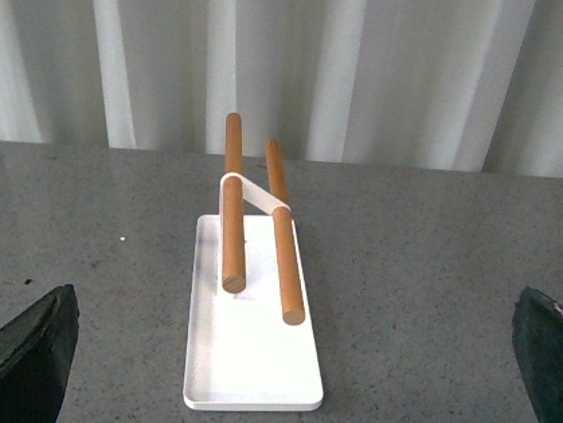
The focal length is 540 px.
the spot at (x=539, y=196) behind the spot at (x=0, y=411) (depth) = 64.5 cm
the spot at (x=423, y=20) camera range = 66.4 cm
the spot at (x=462, y=167) to the spot at (x=423, y=20) dist = 21.1 cm
the spot at (x=462, y=167)/the spot at (x=144, y=312) closer to camera = the spot at (x=144, y=312)
distance from camera to the spot at (x=380, y=159) = 78.3 cm
the spot at (x=50, y=199) depth estimate = 61.5 cm
straight-line distance the spot at (x=0, y=411) to the spot at (x=539, y=196) = 74.6 cm
